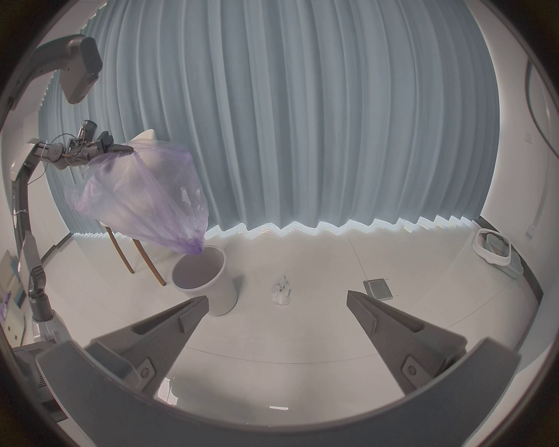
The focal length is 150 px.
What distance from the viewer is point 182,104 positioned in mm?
540

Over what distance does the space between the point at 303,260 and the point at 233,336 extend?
0.438m

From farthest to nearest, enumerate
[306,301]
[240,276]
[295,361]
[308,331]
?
[240,276]
[306,301]
[308,331]
[295,361]

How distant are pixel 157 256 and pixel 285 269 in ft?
2.694

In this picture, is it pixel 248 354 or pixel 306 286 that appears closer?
pixel 248 354

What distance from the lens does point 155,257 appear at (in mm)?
790

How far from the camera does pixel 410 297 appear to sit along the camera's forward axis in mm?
461

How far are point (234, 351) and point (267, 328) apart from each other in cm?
13.7

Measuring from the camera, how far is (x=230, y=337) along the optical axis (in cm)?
43.2

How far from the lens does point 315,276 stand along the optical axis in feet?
2.044

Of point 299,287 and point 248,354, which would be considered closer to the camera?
point 248,354

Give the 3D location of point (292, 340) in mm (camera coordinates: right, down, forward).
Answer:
(44, 382, 416)

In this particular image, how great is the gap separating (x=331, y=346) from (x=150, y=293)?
2.767ft

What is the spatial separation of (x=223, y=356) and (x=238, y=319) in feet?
0.475

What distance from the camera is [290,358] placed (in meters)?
0.366

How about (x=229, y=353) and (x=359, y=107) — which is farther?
(x=359, y=107)

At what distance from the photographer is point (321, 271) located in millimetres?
641

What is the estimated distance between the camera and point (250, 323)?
18.74 inches

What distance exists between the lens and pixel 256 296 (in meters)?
0.572

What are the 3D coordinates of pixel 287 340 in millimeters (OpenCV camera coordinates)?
(28, 382, 418)

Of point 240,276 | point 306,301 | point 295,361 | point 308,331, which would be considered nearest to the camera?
point 295,361

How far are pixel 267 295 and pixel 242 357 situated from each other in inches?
9.86

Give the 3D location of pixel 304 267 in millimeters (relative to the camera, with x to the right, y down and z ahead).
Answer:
(116, 198, 673)
